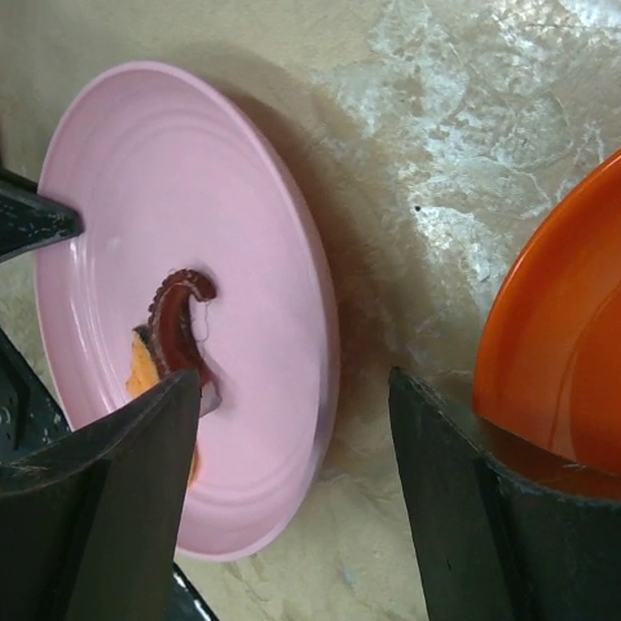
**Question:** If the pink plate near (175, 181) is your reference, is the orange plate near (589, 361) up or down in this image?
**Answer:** down

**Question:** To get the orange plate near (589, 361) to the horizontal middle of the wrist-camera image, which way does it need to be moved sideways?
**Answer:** left

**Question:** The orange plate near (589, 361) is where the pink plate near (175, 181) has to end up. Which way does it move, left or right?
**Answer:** right

